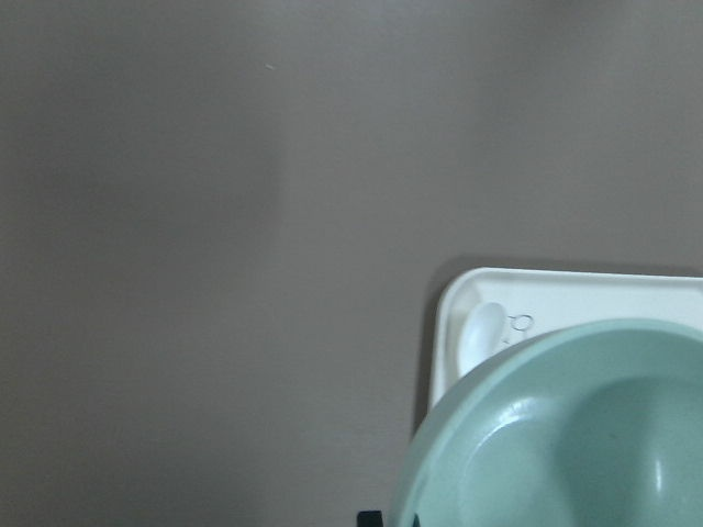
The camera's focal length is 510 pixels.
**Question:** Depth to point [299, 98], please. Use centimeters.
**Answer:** 31.4 centimeters.

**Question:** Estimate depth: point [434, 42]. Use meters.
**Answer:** 0.346 meters.

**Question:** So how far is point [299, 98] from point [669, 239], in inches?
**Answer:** 13.6 inches.

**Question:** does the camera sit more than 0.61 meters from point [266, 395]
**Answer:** No.

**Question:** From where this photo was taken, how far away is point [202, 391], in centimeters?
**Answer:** 30.4 centimeters.

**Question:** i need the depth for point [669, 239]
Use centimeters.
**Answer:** 44.5 centimeters.

